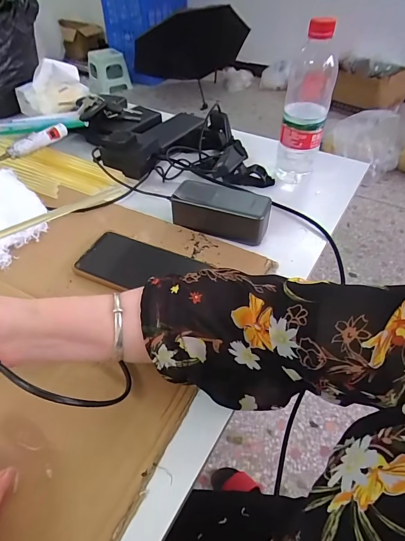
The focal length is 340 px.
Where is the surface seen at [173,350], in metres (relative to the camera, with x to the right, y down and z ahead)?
(-0.025, 0.069, 0.290)

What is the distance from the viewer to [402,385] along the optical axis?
213 mm

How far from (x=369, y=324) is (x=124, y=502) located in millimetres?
224

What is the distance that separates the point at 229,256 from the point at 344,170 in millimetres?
320

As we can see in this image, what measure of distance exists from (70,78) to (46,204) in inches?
15.56

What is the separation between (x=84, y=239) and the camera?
47.3 cm

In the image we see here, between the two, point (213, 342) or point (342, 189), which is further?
point (342, 189)

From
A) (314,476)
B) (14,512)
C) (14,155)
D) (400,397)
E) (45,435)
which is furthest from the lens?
(314,476)

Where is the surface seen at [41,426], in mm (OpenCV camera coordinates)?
(-140, 135, 293)

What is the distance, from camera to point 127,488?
26.1cm

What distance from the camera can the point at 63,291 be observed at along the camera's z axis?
1.344ft

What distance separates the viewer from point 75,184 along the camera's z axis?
573 millimetres

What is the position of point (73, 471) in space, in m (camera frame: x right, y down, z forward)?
(-0.102, 0.159, 0.267)

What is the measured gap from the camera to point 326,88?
49.1cm

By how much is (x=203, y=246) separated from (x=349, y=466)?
0.976 feet

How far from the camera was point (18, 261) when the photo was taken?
440 millimetres

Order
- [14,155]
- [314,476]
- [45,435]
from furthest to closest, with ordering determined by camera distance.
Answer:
[314,476] > [14,155] > [45,435]

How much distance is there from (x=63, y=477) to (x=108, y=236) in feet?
0.909

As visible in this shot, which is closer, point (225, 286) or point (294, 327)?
point (294, 327)

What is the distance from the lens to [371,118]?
2041mm

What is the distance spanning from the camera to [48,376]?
324 mm

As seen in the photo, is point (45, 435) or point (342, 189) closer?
point (45, 435)

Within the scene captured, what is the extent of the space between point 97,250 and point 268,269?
0.220 m
